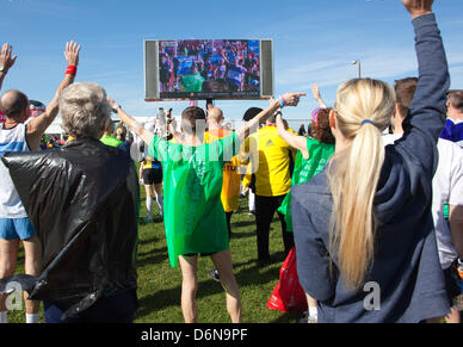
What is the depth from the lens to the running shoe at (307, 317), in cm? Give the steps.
Edge pixels: (297, 320), (317, 321)
Real size across the line of sight ≈ 18.8 cm
Apparent size = √((317 − 297)² + (321 − 320)²) = 20 px
Focal length ≈ 360 px
Depth = focal length × real size / apparent size = 360 × 18.8 / 20 = 338.4 cm
